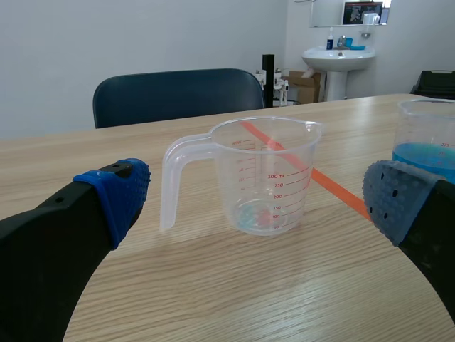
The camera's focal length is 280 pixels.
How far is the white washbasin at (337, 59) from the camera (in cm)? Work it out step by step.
Real size ~ 52.6 cm
Endpoints: (303, 58), (372, 60)
Size in pixels = sqrt((372 - 303)**2 + (60 - 58)**2) = 69 px
Depth = focal length * real size / size in pixels = 280 * 52.6 / 69 = 213.4 cm
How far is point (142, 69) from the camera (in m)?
1.48
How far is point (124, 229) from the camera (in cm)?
10.2
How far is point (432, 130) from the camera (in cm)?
27.5
